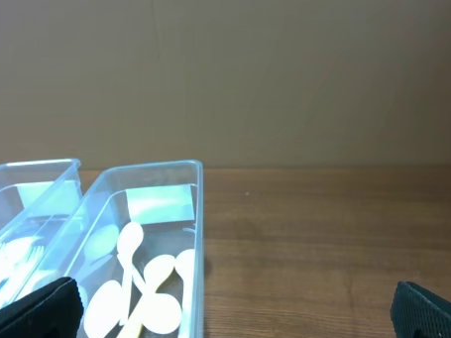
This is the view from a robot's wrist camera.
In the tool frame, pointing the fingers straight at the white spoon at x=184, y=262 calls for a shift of 62 mm left and 176 mm down.
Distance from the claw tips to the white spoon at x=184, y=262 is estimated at 296 mm.
